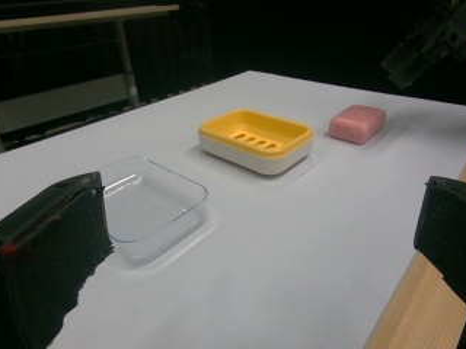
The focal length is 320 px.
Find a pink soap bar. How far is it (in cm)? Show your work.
Location: (358, 122)
Opposite edges: (331, 119), (380, 129)
Apparent size = √((380 - 331)² + (129 - 119)²) = 50 px
Real size ≈ 6.9 cm
Depth = focal length · real size / apparent size = 320 · 6.9 / 50 = 44.2 cm
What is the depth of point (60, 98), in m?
1.75
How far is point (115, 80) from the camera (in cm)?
185.1
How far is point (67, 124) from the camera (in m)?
1.95
